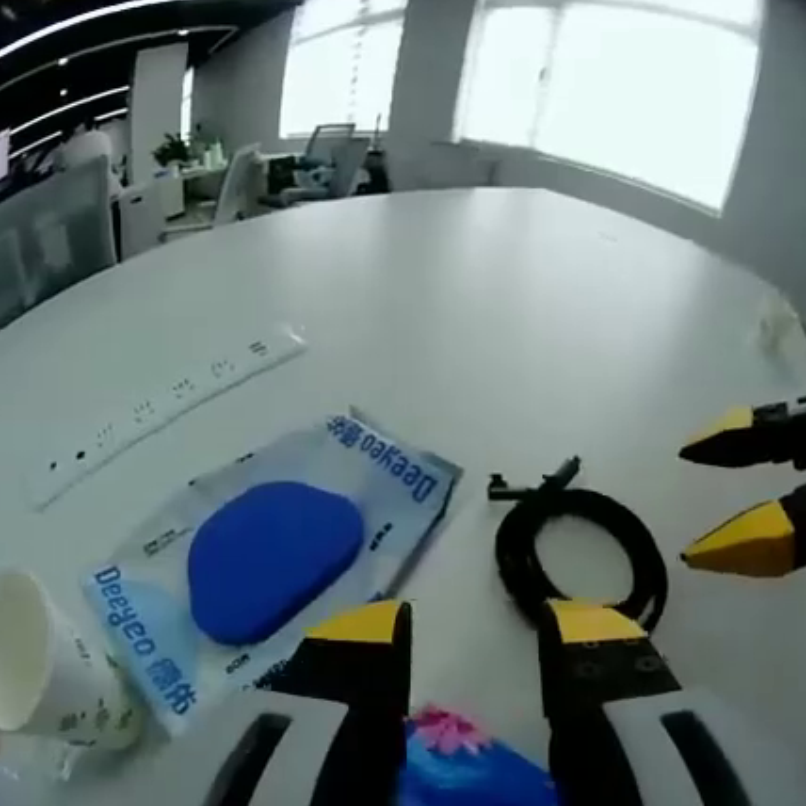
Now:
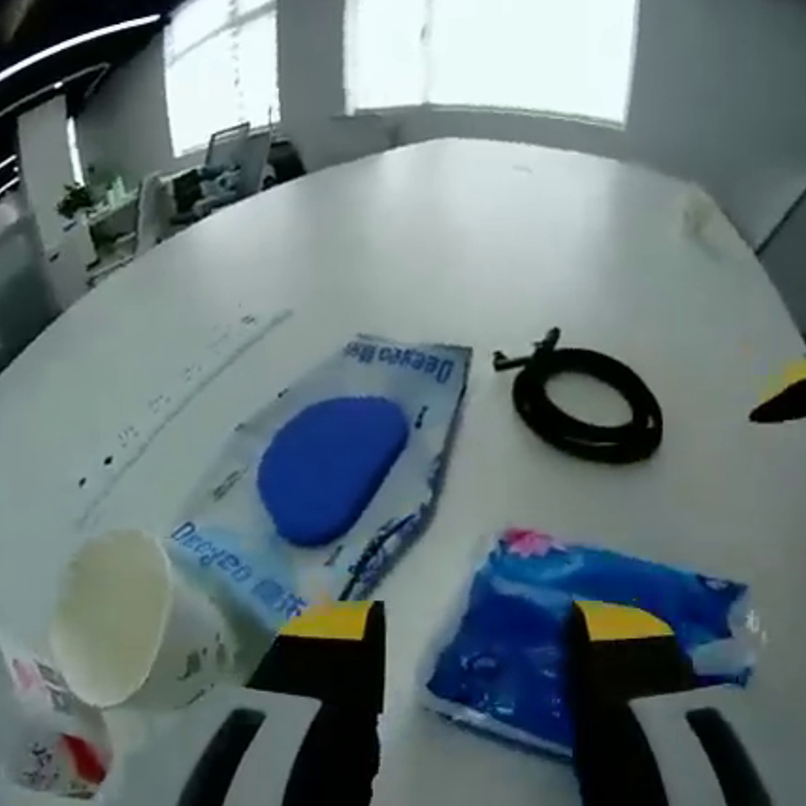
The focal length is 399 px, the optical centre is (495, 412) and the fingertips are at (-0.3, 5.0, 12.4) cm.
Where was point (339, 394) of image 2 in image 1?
[303, 479]
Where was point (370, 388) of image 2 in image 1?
[338, 482]
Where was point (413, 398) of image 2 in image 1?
[380, 509]
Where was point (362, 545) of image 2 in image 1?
[269, 663]
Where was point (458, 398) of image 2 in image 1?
[430, 524]
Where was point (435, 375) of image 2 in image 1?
[412, 490]
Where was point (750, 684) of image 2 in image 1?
out of view
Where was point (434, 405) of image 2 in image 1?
[399, 526]
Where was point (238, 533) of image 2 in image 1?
[159, 598]
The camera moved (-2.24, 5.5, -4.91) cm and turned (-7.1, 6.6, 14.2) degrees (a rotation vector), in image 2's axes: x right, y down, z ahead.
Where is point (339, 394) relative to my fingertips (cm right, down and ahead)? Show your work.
In image 1: (303, 479)
Lens distortion: too large to triangulate
Estimated depth ≈ 25.4 cm
Right of the camera ≈ -10.5 cm
Down from the camera ≈ -1.2 cm
Offset = (right, down, depth) - fingertips = (-10.5, -1.2, 25.4) - (-0.3, 5.0, 12.4) = (-10.2, -6.2, 13.0) cm
If I closed now, would that point be between the fingertips? no
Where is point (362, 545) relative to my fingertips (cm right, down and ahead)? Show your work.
In image 1: (269, 663)
Lens distortion: too large to triangulate
Estimated depth ≈ 18.7 cm
Right of the camera ≈ -6.8 cm
Down from the camera ≈ 6.7 cm
Offset = (right, down, depth) - fingertips = (-6.8, 6.7, 18.7) - (-0.3, 5.0, 12.4) = (-6.5, 1.7, 6.3) cm
If I closed now, would that point be between the fingertips? no
